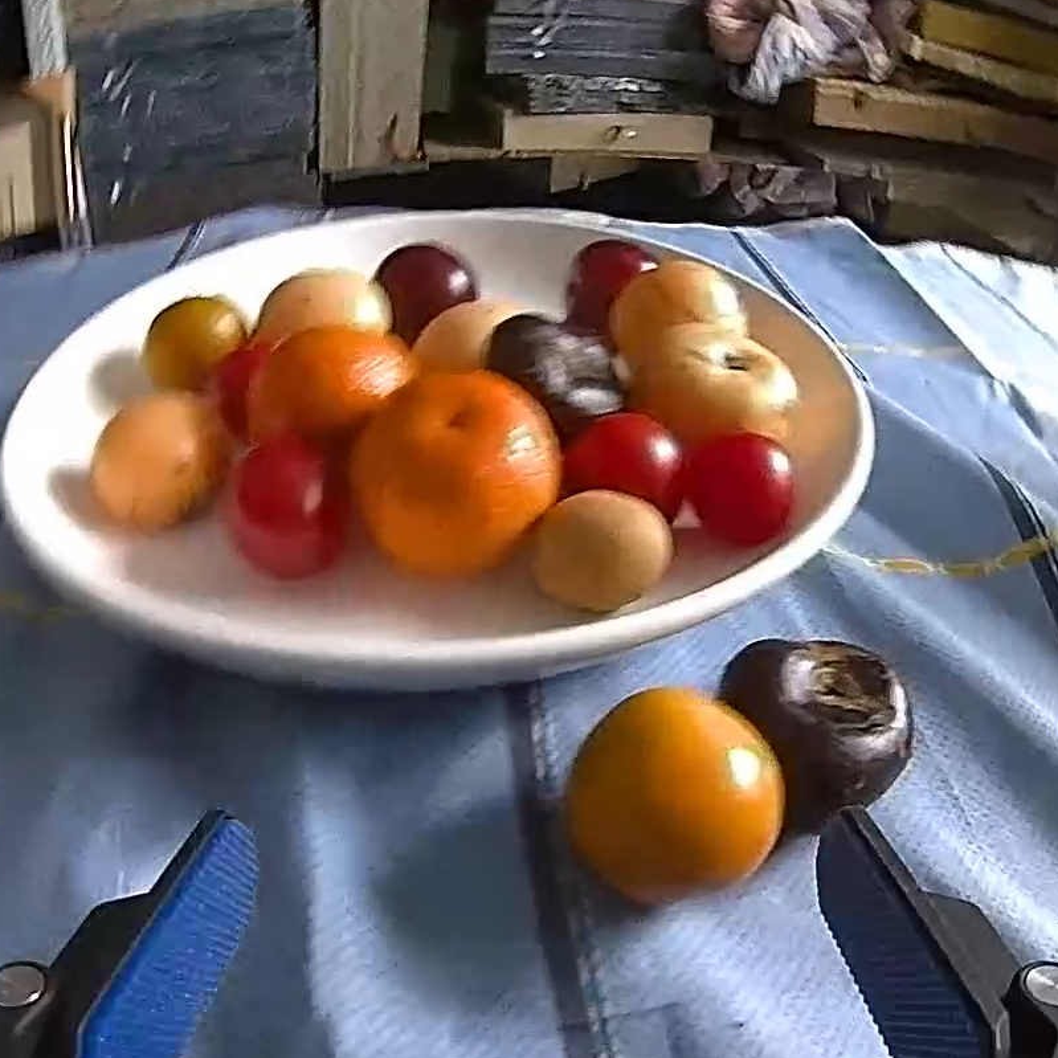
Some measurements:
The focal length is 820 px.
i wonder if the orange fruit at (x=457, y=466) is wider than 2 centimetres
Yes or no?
Yes.

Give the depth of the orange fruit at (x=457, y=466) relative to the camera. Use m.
Roughly 0.169 metres.

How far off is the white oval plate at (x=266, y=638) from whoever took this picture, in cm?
Roughly 13.9 centimetres.

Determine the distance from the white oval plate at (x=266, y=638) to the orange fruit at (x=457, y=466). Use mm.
Roughly 56 millimetres.

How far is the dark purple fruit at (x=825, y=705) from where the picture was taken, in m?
Roughly 0.156 metres.

